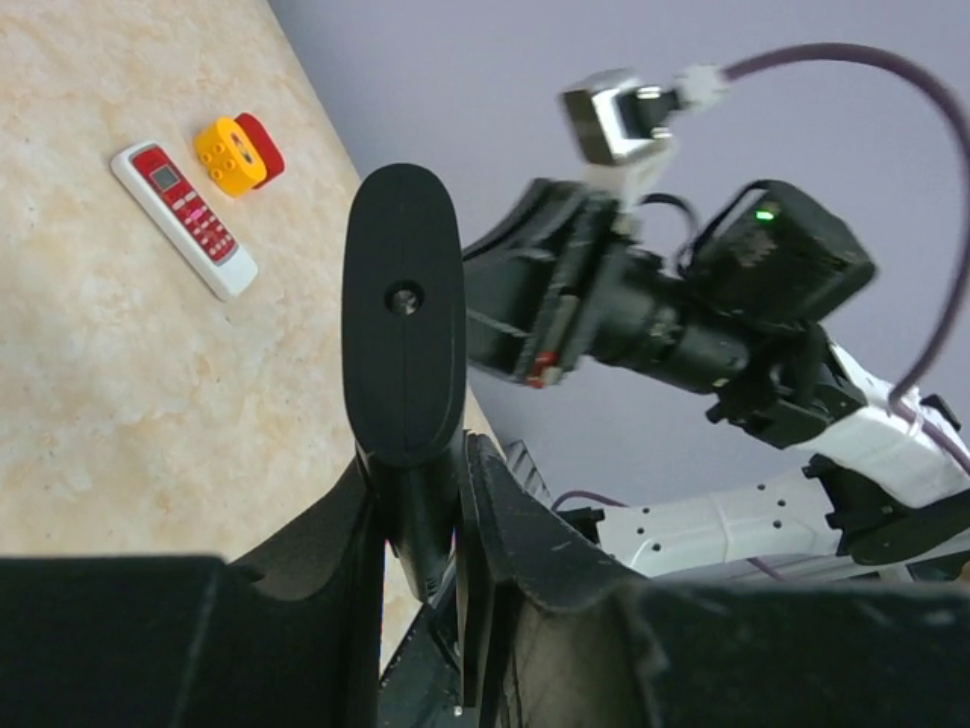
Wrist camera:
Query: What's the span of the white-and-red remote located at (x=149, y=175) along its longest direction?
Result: 13.2 cm.
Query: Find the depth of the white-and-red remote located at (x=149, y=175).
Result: 49.1 cm.
